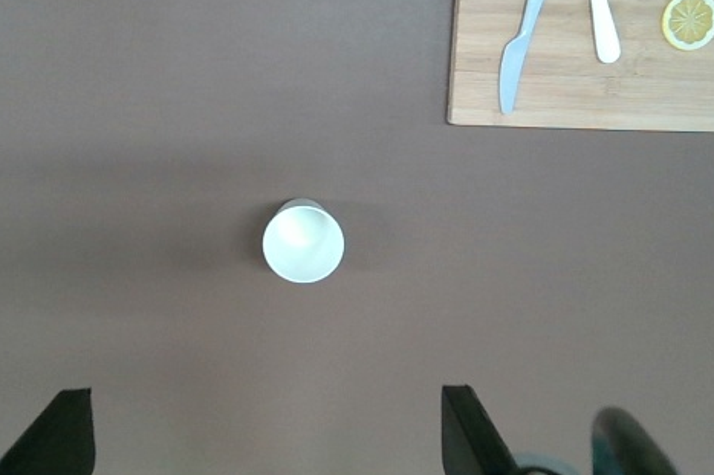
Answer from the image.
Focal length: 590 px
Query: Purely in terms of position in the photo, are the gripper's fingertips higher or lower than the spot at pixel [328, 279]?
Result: Lower
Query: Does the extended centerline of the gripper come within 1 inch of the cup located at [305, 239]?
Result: No
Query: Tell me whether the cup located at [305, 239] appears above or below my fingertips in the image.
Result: Above
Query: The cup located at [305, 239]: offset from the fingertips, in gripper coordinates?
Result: Right 1.3 cm, down 4.3 cm, forward 40.7 cm
